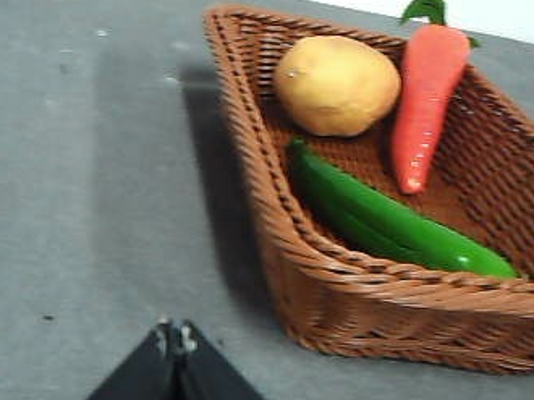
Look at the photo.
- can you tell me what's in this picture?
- a brown woven basket on a grey surface holds a potato, a carrot and a long green vegetable, with the tip of a dark gripper showing at the bottom.
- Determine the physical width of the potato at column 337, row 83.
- 80 mm
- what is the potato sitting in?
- a brown wicker basket
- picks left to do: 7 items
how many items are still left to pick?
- 7 items
